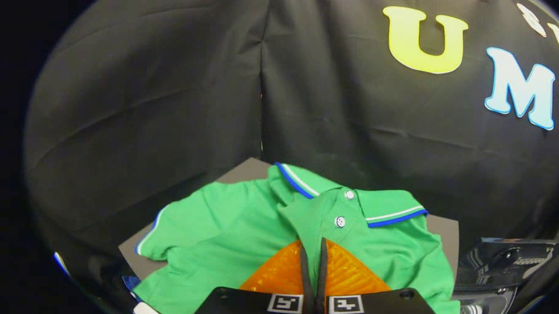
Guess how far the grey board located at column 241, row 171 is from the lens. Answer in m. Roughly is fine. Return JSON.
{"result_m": 0.38}
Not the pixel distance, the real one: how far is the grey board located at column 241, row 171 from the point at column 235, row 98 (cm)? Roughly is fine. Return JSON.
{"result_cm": 47}
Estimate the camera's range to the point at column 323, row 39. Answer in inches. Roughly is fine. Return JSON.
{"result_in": 24}
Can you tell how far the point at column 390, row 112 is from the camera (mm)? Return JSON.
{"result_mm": 631}
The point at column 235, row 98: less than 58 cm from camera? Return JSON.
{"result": false}
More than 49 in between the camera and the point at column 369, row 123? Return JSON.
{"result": false}
